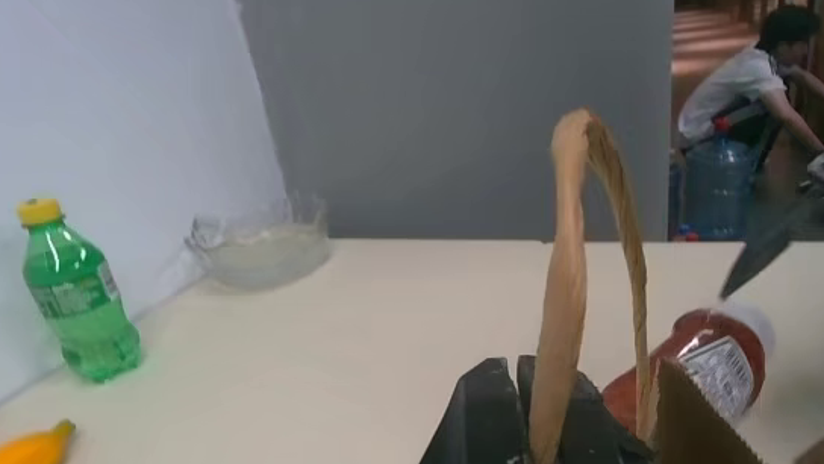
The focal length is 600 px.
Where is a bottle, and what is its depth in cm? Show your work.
Pixel: (68, 278)
Edges: (30, 201), (116, 373)
Size in the image = √((116 − 30)² + (373 − 201)²) = 192 px
True size ≈ 16.1 cm
Distance = focal length × true size / size in the image = 600 × 16.1 / 192 = 50.3 cm
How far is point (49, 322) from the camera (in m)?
0.505
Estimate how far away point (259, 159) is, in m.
0.794
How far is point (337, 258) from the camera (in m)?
0.720
